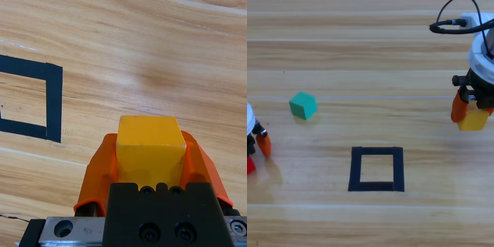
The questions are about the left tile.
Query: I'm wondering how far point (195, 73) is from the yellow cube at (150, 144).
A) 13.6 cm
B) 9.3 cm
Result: A
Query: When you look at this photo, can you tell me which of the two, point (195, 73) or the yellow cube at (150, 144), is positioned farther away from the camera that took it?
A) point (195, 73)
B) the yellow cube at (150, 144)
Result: A
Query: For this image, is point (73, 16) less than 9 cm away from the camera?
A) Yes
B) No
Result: B
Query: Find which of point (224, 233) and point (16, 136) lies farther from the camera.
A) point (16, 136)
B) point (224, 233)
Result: A
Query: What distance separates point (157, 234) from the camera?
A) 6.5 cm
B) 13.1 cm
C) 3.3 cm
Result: A
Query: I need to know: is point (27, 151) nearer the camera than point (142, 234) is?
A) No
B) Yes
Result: A
